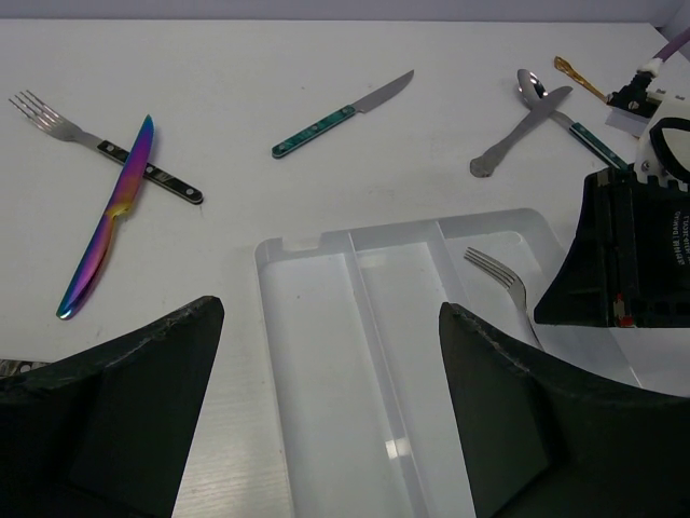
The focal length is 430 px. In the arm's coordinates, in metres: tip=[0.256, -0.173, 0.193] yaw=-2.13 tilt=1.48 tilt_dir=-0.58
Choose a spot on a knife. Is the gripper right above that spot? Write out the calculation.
Knife: at (386, 92)
Where the gripper would land: (296, 428)
Gap right in the image ~ 0.080 m
Gap up in the image ~ 0.385 m
Image right, in the arm's axes = (cos(yaw), sin(yaw)) = (cos(-2.13), sin(-2.13)) = (-0.531, -0.848)
Image up, in the arm's axes = (-sin(yaw), cos(yaw)) = (0.848, -0.531)
Move = gap right * image right + gap up * image up = 0.080 * (-0.531, -0.848) + 0.385 * (0.848, -0.531) = (0.284, -0.272) m
New position = tip + move = (0.256, -0.173) + (0.284, -0.272) = (0.540, -0.445) m
Length of the move = sqrt(0.284**2 + (-0.272)**2) = 0.393 m
Lined up (within 0.02 m)? 0.393 >= 0.02, so no
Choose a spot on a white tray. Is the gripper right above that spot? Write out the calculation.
White tray: at (353, 297)
Where the gripper would land: (296, 428)
Gap right in the image ~ 0.040 m
Gap up in the image ~ 0.106 m
Image right, in the arm's axes = (cos(yaw), sin(yaw)) = (cos(-2.13), sin(-2.13)) = (-0.531, -0.848)
Image up, in the arm's axes = (-sin(yaw), cos(yaw)) = (0.848, -0.531)
Move = gap right * image right + gap up * image up = 0.040 * (-0.531, -0.848) + 0.106 * (0.848, -0.531) = (0.069, -0.090) m
New position = tip + move = (0.256, -0.173) + (0.069, -0.090) = (0.325, -0.263) m
Length of the move = sqrt(0.069**2 + (-0.090)**2) = 0.113 m
Lined up (within 0.02 m)? 0.113 >= 0.02, so no
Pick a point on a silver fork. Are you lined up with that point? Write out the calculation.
Silver fork: at (46, 119)
Where the gripper would land: (296, 428)
Gap right in the image ~ -0.265 m
Gap up in the image ~ 0.276 m
Image right, in the arm's axes = (cos(yaw), sin(yaw)) = (cos(-2.13), sin(-2.13)) = (-0.531, -0.848)
Image up, in the arm's axes = (-sin(yaw), cos(yaw)) = (0.848, -0.531)
Move = gap right * image right + gap up * image up = -0.265 * (-0.531, -0.848) + 0.276 * (0.848, -0.531) = (0.375, 0.078) m
New position = tip + move = (0.256, -0.173) + (0.375, 0.078) = (0.631, -0.095) m
Length of the move = sqrt(0.375**2 + 0.078**2) = 0.383 m
Lined up (within 0.02 m)? 0.383 >= 0.02, so no
